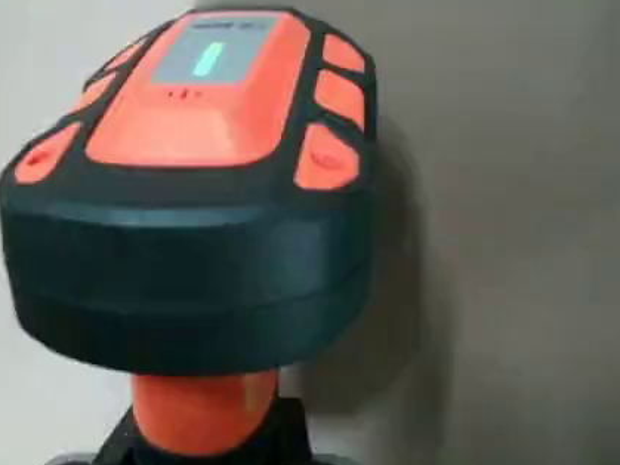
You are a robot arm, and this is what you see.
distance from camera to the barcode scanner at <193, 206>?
8.6 cm

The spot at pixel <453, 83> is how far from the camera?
19.5 cm

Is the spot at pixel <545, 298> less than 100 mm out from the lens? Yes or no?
no

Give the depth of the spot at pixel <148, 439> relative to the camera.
11.8 cm

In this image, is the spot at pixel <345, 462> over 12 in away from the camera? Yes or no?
no

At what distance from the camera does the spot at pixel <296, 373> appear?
23.9 cm

